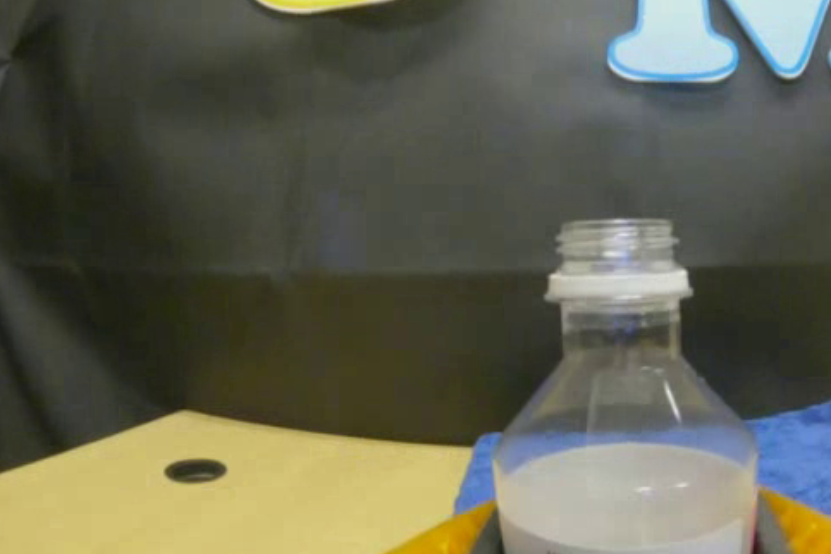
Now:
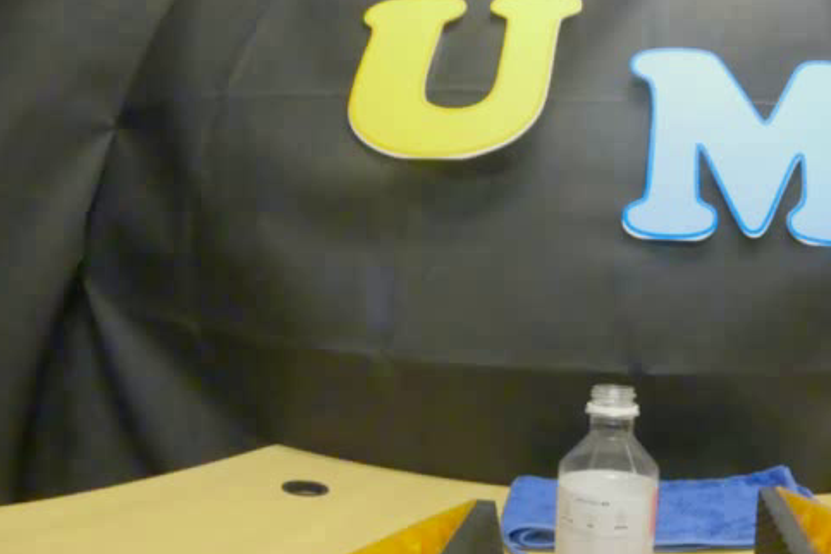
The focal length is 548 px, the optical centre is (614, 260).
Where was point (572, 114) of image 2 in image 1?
out of view
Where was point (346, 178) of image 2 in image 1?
[240, 49]
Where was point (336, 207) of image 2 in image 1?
[230, 86]
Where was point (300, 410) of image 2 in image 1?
[200, 362]
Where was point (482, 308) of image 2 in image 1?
[417, 194]
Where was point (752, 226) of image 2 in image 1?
[785, 63]
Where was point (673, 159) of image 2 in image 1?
out of view
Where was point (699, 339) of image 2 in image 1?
[728, 221]
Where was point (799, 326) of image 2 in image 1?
out of view
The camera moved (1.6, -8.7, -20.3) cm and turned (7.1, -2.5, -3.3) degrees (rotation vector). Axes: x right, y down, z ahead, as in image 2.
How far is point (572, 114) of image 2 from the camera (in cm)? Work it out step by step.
Same point in image 1: out of view, so can't triangulate
Estimated depth ≈ 72.0 cm
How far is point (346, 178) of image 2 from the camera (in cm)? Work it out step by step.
Same point in image 1: (240, 49)
Lens distortion: too large to triangulate
Estimated depth ≈ 68.9 cm
